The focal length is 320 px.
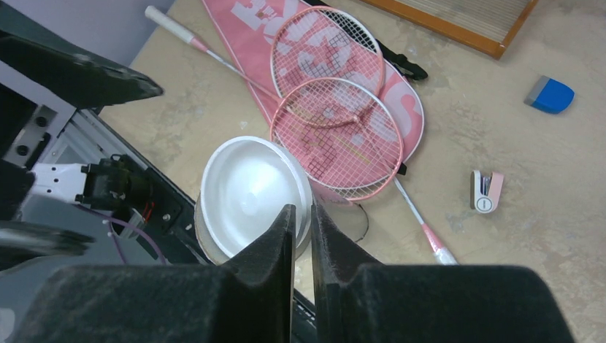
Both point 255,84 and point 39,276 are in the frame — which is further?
point 39,276

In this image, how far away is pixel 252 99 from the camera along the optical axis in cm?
63.1

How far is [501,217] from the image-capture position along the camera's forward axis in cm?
47.5

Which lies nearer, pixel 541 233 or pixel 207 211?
pixel 207 211

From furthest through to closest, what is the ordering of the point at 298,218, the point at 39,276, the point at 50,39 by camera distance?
1. the point at 39,276
2. the point at 50,39
3. the point at 298,218

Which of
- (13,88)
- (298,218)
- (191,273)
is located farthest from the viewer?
(13,88)

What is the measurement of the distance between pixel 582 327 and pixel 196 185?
0.659m

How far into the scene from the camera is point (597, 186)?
448 millimetres

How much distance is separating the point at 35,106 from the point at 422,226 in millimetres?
477

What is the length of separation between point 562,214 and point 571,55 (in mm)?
248

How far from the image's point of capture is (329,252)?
86mm

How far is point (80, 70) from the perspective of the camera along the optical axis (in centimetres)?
15.9

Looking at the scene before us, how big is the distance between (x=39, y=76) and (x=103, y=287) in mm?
193

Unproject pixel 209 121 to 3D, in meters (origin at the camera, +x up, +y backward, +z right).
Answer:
(0.102, -0.651, -0.192)

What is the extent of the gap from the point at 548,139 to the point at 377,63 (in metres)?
0.293

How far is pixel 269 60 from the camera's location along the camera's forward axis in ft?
2.047

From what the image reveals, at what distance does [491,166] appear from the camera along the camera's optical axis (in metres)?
0.491

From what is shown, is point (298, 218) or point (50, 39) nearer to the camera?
point (298, 218)

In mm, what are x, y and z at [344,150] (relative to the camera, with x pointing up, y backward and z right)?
(35, -544, 71)

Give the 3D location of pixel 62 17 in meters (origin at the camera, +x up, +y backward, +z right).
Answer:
(0.302, -0.623, -0.471)

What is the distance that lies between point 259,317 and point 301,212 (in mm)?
83

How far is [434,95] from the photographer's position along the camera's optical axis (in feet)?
1.754

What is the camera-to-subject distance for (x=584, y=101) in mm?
471
